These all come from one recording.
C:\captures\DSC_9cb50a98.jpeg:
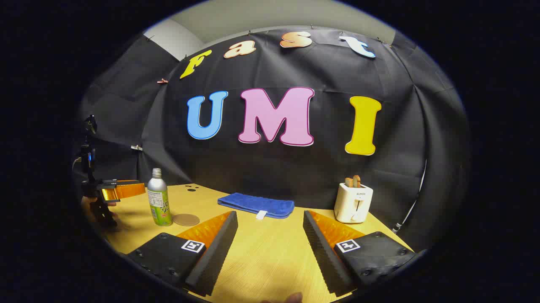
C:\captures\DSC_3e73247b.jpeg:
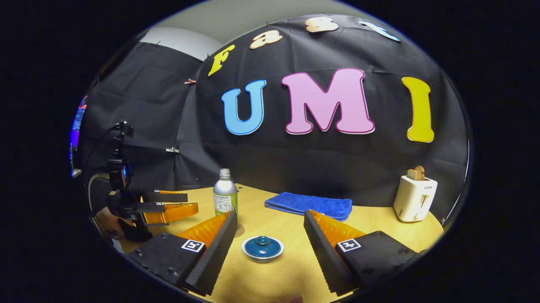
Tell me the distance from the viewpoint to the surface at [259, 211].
About 48.3 centimeters.
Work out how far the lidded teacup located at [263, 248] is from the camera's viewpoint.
About 19.1 centimeters from the camera.
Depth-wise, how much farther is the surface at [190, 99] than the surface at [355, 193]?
The surface at [190, 99] is farther by 57.3 centimeters.
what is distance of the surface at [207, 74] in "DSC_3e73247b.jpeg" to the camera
Somewhere near 97.6 centimeters.
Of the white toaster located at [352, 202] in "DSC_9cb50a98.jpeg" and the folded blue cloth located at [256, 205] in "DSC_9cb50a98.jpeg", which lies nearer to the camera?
That would be the white toaster.
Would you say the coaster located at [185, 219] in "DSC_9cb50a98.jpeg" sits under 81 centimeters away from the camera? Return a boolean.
True
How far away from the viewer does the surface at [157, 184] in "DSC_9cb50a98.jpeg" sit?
Close to 26.2 centimeters.
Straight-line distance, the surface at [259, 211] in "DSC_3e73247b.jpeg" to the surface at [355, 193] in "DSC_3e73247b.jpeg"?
I'd say 40.6 centimeters.
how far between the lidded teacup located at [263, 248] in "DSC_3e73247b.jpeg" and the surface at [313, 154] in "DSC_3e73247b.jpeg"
Approximately 45.3 centimeters.
